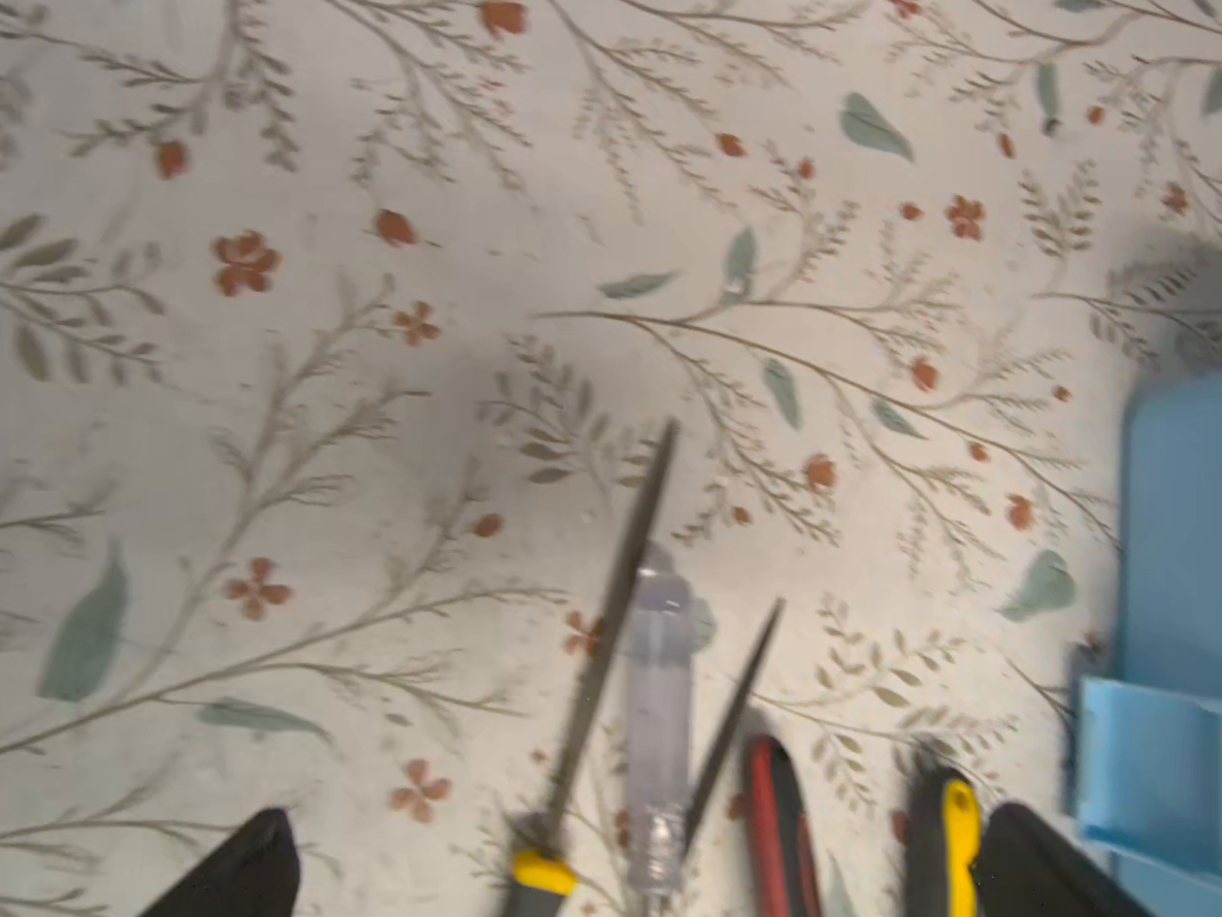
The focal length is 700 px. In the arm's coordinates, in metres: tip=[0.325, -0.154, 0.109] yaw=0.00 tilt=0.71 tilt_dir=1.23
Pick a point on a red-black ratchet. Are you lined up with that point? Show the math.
Red-black ratchet: pixel (785, 892)
Where the gripper would land if it went straight down: (532, 727)
Offset right in the picture ≈ 0.062 m
Offset up in the picture ≈ -0.038 m
Picture right, in the arm's axes = (cos(yaw), sin(yaw)) = (cos(0.00), sin(0.00)) = (1.000, 0.000)
Picture up, in the arm's axes = (-sin(yaw), cos(yaw)) = (0.000, 1.000)
Move = offset right × picture right + offset up × picture up = 0.062 × (1.000, 0.000) + (-0.038) × (0.000, 1.000) = (0.062, -0.038) m
Target = tip + move = (0.325, -0.154) + (0.062, -0.038) = (0.387, -0.192) m
Length of the move = √(0.062² + (-0.038)²) = 0.073 m
Lined up (within 0.02 m)? 0.073 ≥ 0.02, so no
